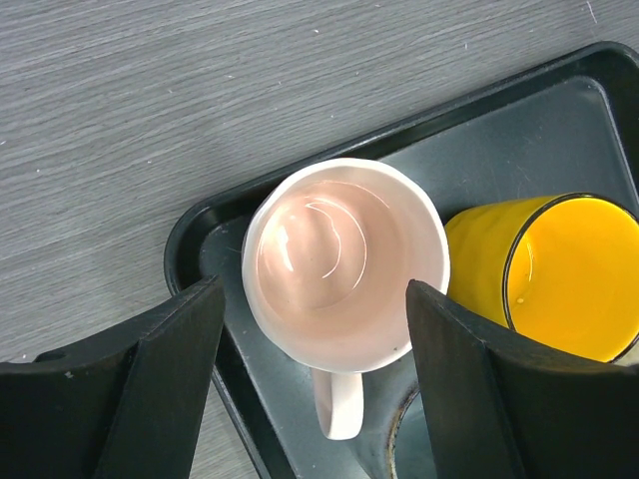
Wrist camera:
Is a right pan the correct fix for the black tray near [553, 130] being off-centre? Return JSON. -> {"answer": "yes"}
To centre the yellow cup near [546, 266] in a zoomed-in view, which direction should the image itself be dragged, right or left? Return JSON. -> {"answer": "left"}
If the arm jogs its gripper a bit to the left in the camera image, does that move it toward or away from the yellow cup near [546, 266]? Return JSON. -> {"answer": "away from"}
